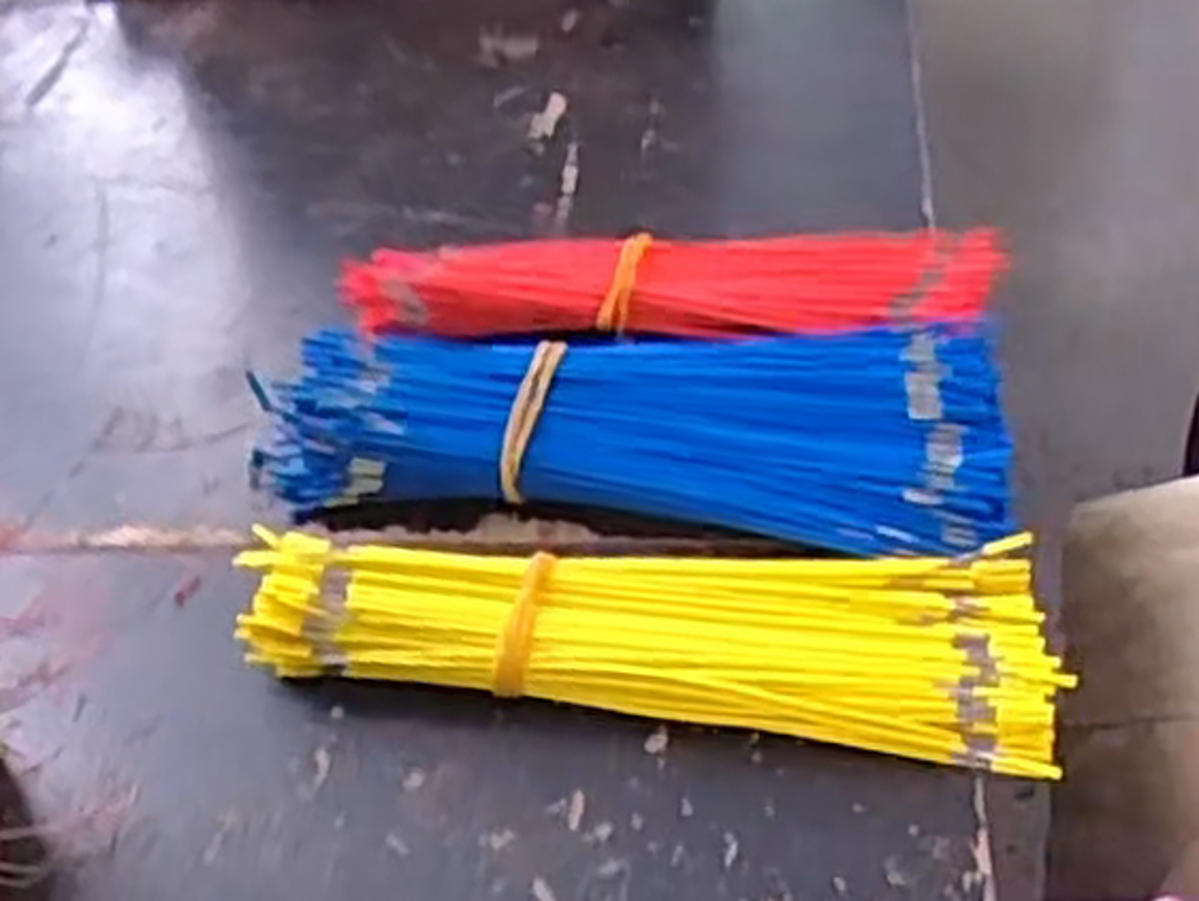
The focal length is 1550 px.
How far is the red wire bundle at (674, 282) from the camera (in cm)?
59.0
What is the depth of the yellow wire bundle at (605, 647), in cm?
47.0
